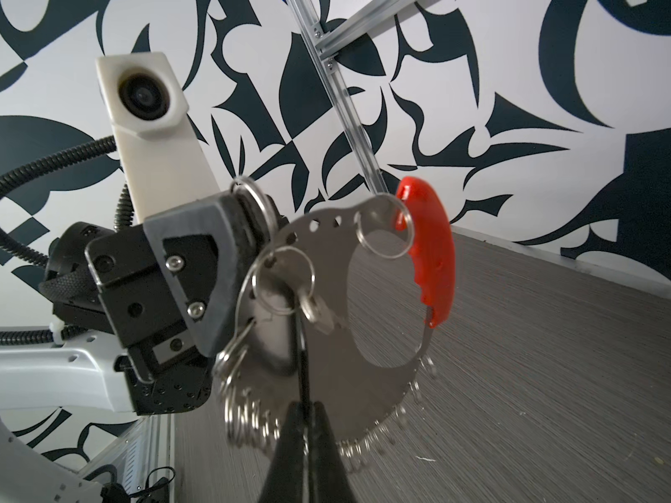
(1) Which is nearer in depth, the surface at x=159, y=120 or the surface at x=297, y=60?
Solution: The surface at x=159, y=120.
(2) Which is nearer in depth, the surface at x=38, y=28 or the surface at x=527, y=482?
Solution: The surface at x=527, y=482.
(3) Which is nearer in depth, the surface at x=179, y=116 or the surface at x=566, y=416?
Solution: The surface at x=179, y=116.
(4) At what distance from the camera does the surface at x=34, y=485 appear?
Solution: 27.3 cm.
